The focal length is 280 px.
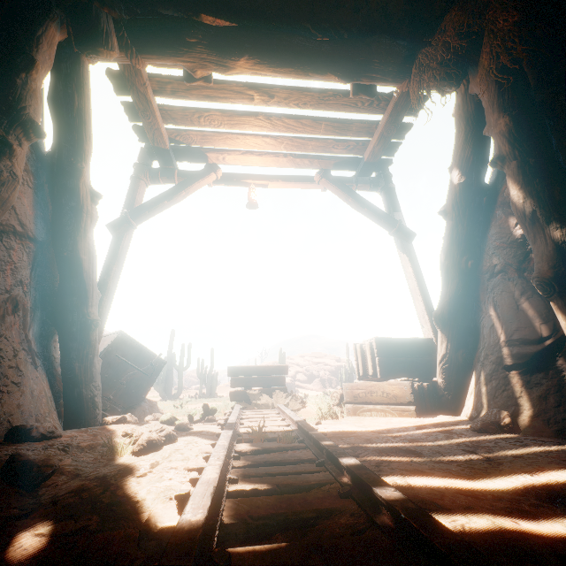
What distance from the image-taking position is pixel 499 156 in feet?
9.16

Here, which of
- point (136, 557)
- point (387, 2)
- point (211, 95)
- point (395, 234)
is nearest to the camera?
point (136, 557)

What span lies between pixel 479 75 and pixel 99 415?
5.43 meters

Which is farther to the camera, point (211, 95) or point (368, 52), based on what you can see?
point (211, 95)

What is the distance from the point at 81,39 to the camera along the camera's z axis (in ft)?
8.98

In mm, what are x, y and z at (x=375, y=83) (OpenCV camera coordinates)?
(1141, -2462, 3494)

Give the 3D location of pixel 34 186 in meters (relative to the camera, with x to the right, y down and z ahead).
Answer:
(-2.46, -0.96, 2.79)

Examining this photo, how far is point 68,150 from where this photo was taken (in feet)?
9.92

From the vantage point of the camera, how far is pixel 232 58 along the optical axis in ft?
10.3

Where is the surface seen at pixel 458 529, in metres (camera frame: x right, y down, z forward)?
(0.63, 0.89, 1.02)

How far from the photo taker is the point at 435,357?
4.41 m

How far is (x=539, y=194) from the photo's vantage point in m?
2.47

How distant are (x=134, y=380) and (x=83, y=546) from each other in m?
4.08

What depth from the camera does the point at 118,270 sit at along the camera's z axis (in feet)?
15.1

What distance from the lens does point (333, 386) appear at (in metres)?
30.4

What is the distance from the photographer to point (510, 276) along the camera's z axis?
3.08 m

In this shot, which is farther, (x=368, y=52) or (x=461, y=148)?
(x=461, y=148)

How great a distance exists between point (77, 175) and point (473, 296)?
4932 millimetres

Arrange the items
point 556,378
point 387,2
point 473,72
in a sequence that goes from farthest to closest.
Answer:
point 473,72, point 387,2, point 556,378

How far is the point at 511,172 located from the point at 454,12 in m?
1.60

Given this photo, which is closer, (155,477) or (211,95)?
(155,477)

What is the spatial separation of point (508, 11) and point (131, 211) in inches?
201

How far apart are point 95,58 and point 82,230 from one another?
1778 millimetres
